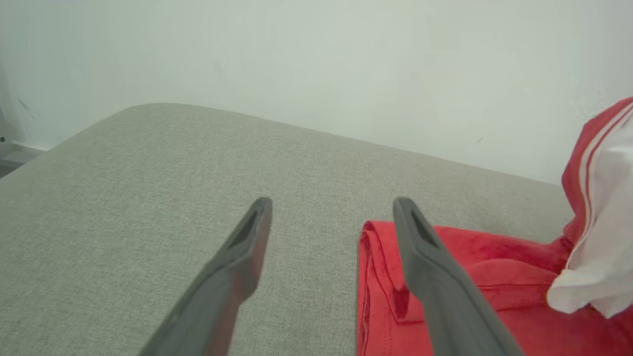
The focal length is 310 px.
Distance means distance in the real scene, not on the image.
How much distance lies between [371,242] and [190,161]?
8.29 inches

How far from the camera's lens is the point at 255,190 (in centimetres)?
30.1

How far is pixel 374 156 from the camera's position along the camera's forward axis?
0.419 meters

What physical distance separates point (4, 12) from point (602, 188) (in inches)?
37.48

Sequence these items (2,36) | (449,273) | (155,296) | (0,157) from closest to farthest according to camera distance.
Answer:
(449,273) → (155,296) → (2,36) → (0,157)

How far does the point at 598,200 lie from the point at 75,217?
0.382m

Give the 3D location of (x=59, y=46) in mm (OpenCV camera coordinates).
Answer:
(-516, -265, 600)

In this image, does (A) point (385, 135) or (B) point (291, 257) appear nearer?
(B) point (291, 257)

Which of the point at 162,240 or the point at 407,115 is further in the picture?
the point at 407,115

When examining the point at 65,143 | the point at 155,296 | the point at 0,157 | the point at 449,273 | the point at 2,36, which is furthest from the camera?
the point at 0,157

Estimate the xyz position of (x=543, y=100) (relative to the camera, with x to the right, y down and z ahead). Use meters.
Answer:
(0.455, -0.156, 0.585)

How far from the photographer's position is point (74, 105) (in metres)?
0.661

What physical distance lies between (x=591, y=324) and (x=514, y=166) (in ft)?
1.640

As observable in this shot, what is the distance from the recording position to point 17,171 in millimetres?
291

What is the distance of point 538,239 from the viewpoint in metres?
0.317

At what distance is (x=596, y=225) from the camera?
18.5 centimetres

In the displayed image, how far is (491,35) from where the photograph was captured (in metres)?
0.536

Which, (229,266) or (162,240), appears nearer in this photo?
(229,266)

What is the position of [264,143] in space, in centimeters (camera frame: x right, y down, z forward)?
(-6.8, -4.4, 39.4)

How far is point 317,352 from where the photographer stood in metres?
0.189

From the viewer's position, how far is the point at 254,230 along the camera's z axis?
0.089 m

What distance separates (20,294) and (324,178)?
258 millimetres

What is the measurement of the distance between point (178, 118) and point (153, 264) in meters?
0.265
